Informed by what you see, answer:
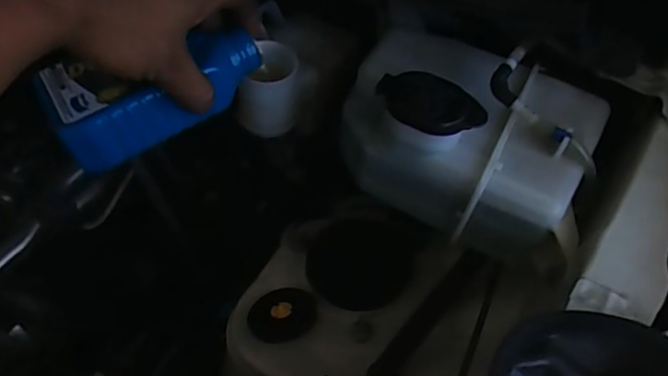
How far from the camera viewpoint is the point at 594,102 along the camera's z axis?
0.38 meters

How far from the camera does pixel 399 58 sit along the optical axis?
1.297 feet

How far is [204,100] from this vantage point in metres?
0.34

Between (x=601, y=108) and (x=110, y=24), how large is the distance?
31.3 centimetres

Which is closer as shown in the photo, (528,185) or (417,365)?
(528,185)

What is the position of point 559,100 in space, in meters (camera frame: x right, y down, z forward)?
(0.153, -0.059, 0.374)

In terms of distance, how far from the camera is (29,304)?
0.58m

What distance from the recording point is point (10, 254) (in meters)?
0.51

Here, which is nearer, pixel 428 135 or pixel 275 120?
pixel 428 135

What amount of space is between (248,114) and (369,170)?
111 mm

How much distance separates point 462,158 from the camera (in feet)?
1.12

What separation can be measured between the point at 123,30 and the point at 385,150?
0.569 ft

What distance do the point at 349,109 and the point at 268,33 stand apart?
0.13 metres

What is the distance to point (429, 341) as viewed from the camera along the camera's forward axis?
41.7 centimetres

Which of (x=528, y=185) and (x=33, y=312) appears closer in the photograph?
(x=528, y=185)

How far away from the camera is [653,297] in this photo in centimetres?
30.7

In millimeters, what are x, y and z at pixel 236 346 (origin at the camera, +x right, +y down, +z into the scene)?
(-80, 129, 455)

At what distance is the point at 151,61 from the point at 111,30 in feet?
0.10

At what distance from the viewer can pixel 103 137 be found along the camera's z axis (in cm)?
34.3

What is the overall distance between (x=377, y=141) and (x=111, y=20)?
176 millimetres

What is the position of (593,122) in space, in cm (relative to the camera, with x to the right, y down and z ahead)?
(17.5, -4.4, 37.0)

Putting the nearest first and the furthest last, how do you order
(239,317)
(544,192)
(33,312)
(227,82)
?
(544,192) → (227,82) → (239,317) → (33,312)

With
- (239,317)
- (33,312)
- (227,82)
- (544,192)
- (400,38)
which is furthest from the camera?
(33,312)
